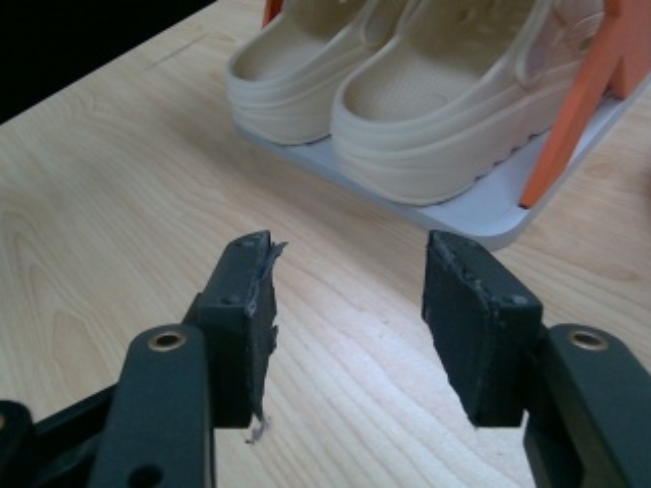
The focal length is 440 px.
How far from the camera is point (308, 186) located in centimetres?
29.8

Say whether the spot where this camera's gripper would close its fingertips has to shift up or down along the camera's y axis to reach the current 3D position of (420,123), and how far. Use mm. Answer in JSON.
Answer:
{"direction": "up", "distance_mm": 65}

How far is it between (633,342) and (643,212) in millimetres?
78

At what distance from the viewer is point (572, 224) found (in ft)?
0.768

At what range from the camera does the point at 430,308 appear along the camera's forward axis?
105 mm

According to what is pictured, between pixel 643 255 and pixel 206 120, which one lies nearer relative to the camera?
pixel 643 255

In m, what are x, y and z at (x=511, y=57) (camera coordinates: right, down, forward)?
(0.092, -0.092, 0.220)

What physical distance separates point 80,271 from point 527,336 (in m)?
0.296

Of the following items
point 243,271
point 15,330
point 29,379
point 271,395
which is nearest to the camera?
point 243,271

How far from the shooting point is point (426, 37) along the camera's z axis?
10.89 inches

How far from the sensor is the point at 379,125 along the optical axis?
0.219 m

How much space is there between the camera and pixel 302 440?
193 millimetres

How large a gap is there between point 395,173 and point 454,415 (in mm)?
118

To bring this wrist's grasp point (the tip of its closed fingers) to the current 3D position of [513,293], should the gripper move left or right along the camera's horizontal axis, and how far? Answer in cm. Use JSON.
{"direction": "right", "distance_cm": 2.6}

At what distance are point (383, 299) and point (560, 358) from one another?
16.4 centimetres

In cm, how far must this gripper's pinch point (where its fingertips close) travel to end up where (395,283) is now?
12.7

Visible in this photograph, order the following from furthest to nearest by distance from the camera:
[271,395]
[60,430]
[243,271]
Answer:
1. [271,395]
2. [243,271]
3. [60,430]

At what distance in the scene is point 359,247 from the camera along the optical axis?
255 millimetres

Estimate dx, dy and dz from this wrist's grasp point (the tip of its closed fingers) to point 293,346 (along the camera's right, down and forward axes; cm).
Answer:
(-2.2, 4.5, 11.1)

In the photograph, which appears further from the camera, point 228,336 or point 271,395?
point 271,395

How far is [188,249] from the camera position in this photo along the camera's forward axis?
0.934ft

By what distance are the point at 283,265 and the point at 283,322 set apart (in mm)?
38

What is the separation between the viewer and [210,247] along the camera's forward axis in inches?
11.05

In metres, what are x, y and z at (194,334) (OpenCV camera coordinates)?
(-0.021, 0.015, 0.071)

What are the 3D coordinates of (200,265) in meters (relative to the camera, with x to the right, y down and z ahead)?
(-0.078, 0.013, 0.272)

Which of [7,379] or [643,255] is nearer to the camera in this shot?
[643,255]

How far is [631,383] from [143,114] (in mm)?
436
